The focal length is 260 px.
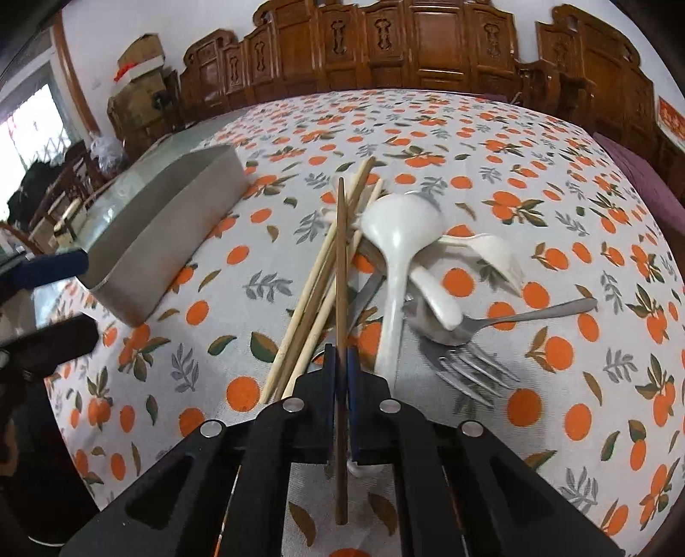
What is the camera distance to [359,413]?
0.255 feet

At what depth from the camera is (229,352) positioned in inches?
5.84

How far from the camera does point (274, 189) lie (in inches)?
9.98

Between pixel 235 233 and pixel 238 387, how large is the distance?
14.1cm

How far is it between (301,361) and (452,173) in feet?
0.706

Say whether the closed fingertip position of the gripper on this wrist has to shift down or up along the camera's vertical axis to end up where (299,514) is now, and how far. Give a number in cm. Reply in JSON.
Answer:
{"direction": "down", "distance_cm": 6.8}

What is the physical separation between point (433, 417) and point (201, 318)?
6.29 inches

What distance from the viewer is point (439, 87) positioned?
2.710ft

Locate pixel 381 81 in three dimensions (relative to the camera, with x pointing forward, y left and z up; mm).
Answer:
(912, -185, 942)

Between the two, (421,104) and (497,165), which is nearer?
(497,165)

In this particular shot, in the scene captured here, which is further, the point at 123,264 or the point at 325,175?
the point at 325,175

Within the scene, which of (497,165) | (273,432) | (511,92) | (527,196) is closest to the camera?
(273,432)

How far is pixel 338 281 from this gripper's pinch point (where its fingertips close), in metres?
0.043

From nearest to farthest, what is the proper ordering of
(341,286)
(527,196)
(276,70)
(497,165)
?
(341,286)
(527,196)
(497,165)
(276,70)

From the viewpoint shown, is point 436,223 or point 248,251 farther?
point 248,251

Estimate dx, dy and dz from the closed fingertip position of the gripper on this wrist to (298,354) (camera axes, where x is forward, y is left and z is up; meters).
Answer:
(0.009, 0.024, 0.001)

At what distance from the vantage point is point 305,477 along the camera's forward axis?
0.329 ft

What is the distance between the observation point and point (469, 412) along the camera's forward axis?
4.14 inches

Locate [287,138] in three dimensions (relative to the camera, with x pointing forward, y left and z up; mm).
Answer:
(351, 82, 231)

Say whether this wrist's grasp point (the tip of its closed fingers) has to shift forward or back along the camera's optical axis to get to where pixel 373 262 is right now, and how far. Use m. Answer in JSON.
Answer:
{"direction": "forward", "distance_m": 0.035}

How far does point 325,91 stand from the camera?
3.429 ft

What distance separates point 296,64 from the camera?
981mm

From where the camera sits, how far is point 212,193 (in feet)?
0.722

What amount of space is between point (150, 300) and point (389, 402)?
7.97 inches

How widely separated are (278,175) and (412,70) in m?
1.064

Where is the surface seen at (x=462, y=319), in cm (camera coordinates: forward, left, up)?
(13.4, -6.7, -1.7)

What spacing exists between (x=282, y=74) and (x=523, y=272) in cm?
151.4
